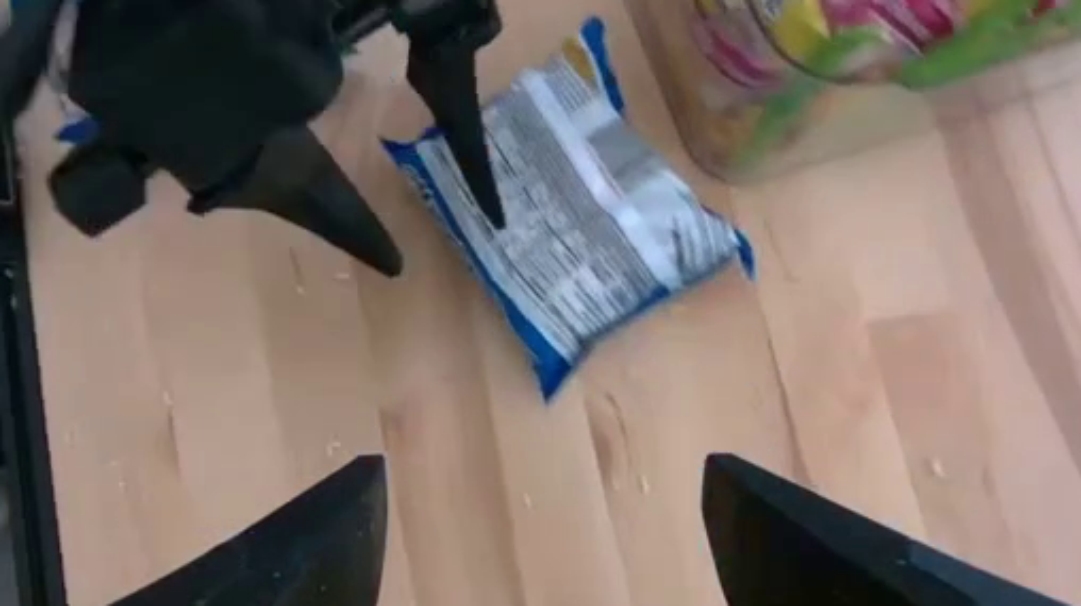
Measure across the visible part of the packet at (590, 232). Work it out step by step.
Real size ≈ 11.3 cm
Edge pixels: (501, 93), (641, 312)
Apparent size = √((641 − 501)² + (312 − 93)²) = 260 px
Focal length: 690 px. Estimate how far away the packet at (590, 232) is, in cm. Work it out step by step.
Distance = focal length × real size / apparent size = 690 × 11.3 / 260 = 30.0 cm
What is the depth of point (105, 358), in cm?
31.3
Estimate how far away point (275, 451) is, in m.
0.31
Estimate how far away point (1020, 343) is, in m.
0.33
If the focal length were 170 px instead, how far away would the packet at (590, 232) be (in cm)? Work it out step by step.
Distance = focal length × real size / apparent size = 170 × 11.3 / 260 = 7.4 cm
